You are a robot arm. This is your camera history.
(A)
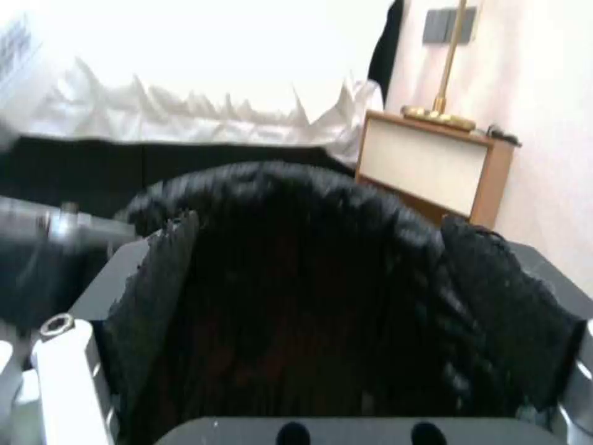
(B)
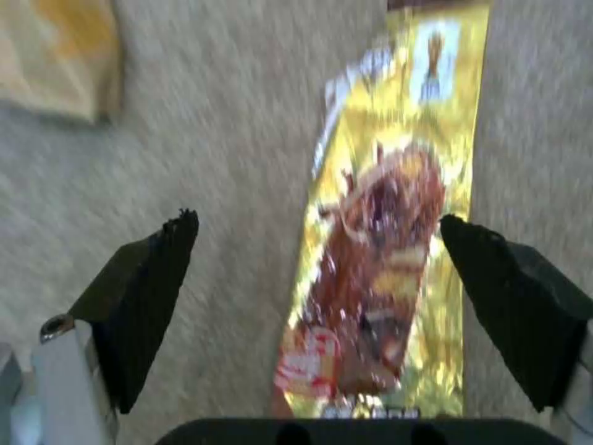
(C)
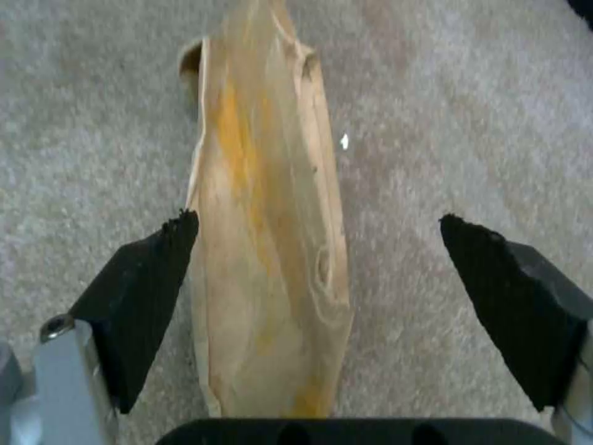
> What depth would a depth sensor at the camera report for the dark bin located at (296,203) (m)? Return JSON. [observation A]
{"value_m": 0.237}
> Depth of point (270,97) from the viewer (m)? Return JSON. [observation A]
{"value_m": 0.747}
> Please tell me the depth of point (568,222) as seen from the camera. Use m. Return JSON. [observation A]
{"value_m": 0.934}
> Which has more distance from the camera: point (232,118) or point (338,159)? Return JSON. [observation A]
{"value": "point (338,159)"}
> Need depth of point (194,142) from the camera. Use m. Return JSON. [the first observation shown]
{"value_m": 0.637}
